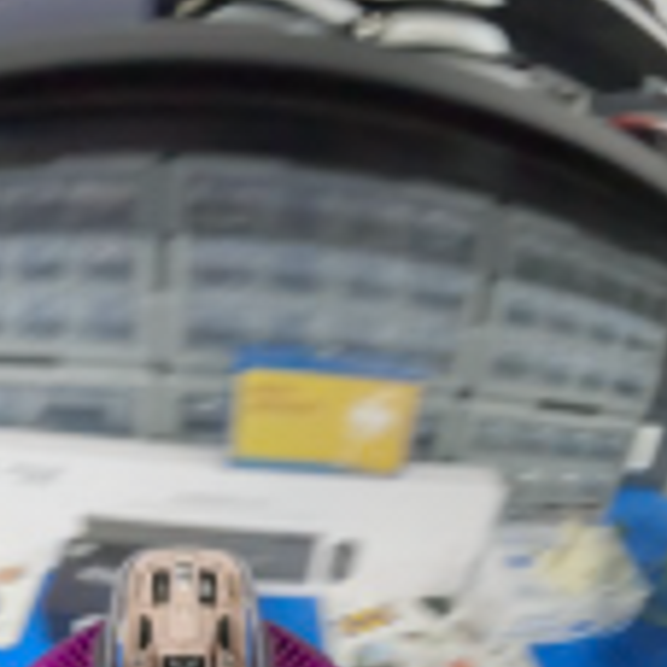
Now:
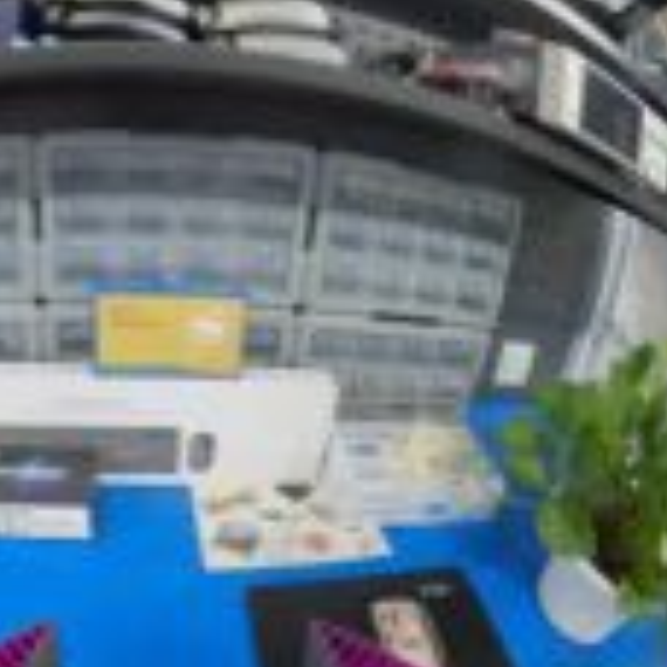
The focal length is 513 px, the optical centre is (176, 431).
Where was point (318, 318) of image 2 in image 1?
[484, 406]
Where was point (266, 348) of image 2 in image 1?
[421, 439]
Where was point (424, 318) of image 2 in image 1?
[585, 406]
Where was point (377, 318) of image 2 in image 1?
[542, 407]
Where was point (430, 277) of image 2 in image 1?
[594, 359]
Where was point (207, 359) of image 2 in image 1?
[366, 455]
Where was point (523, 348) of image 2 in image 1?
[653, 430]
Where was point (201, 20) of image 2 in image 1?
[361, 35]
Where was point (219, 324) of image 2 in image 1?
[385, 413]
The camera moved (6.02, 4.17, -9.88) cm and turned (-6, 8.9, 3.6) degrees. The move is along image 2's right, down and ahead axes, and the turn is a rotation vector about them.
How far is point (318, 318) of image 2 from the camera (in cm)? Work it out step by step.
In image 1: (484, 406)
Lens distortion: too large to triangulate
Depth by eye ~ 57.2 cm
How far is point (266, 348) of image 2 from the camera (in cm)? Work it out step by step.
In image 1: (421, 439)
Lens distortion: too large to triangulate
Depth by eye ~ 58.8 cm
